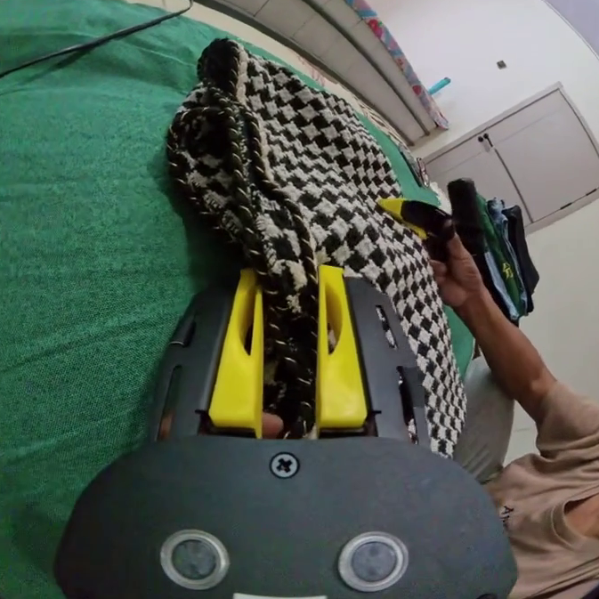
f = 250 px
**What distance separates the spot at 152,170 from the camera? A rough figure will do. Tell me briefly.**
About 14 centimeters.

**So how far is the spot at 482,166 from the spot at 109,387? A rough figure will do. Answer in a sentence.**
They're about 273 centimeters apart.

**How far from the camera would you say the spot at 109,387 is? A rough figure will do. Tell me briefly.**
About 9 centimeters from the camera.

